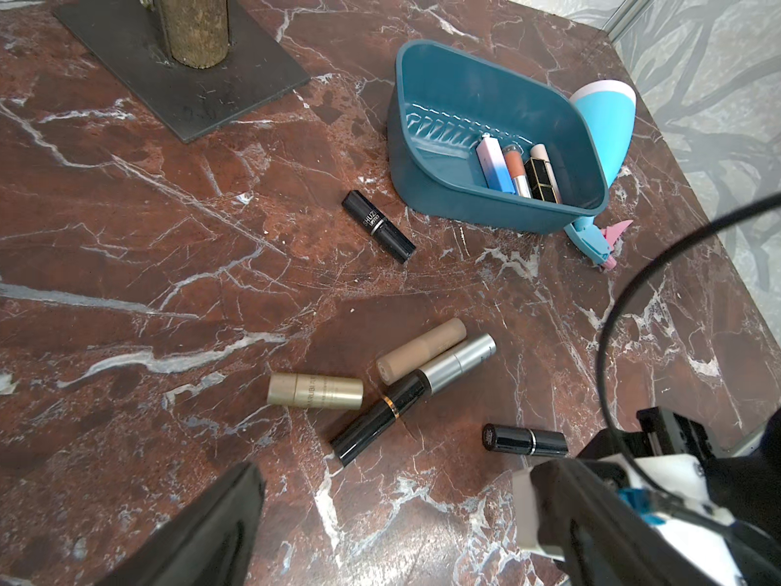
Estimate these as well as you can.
Is the lettered black lipstick at (x=378, y=227) located at the right of the gripper, in this picture? Answer: no
how far is the short black lipstick at (x=525, y=439) away from the gripper tips
Measure in cm. Just the number. Answer: 21.3
How far left or right should I steer the arm to line up with the gold tube at (x=314, y=390)? Measure in cm. Answer: left: 6.2
How big is the sideways gap from the hand to the storage box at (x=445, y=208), and which way? Measure in cm. Answer: right: 4.0
How far should you strafe to line up with the silver-and-black tube at (x=412, y=397)? Measure in cm. Answer: right: 0.6
how far r the fingers from the tan tube at (x=420, y=350)
Measure in cm. Just the number. Answer: 17.1
